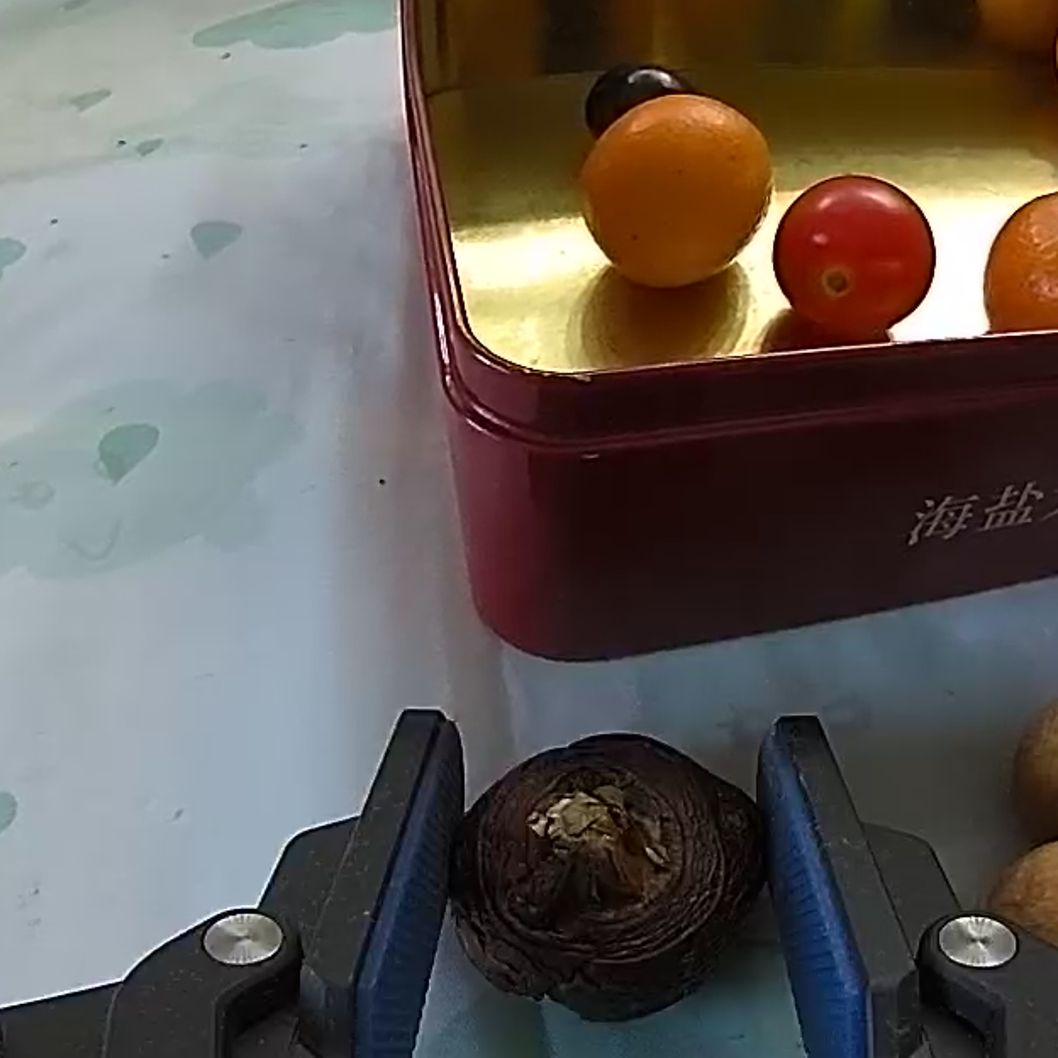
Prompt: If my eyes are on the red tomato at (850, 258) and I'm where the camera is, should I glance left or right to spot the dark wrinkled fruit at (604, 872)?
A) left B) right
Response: A) left

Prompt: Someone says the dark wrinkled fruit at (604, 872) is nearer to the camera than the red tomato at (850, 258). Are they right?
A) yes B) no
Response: A) yes

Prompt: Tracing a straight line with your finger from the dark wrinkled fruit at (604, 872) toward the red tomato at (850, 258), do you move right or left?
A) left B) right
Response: B) right

